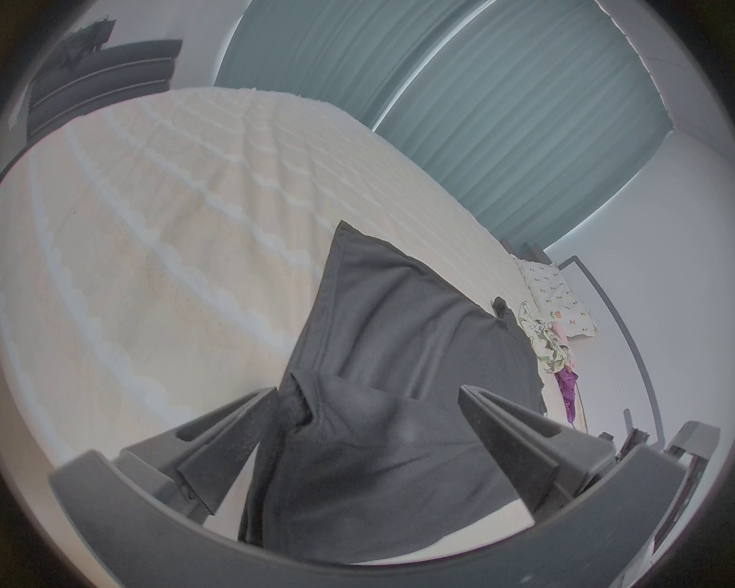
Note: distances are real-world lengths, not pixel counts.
How far is pixel (517, 199) located from pixel (476, 147)?
54.3 cm
Which sits closer to the camera, pixel (428, 247) or pixel (322, 300), in this frame?
pixel (322, 300)
Tell which is farther away: pixel (476, 147) or pixel (417, 270).
pixel (476, 147)
distance camera pixel (264, 187)
20.5 cm
Find the real distance, not the image one, between pixel (428, 247) and pixel (417, 270).
12.5 cm
